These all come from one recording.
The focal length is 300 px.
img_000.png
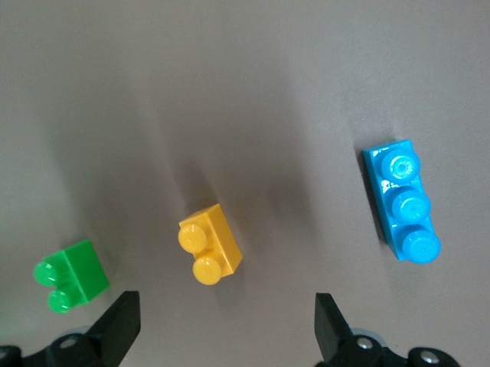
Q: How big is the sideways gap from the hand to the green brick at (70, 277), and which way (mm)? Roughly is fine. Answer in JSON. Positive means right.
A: {"right_mm": -180}
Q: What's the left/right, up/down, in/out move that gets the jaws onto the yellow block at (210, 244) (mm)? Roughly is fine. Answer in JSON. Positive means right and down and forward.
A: {"right_mm": -23, "down_mm": 0, "forward_mm": 105}
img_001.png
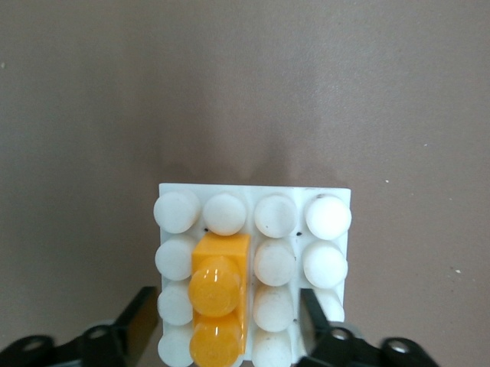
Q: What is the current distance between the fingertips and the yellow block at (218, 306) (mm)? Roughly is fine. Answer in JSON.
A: {"result_mm": 32}
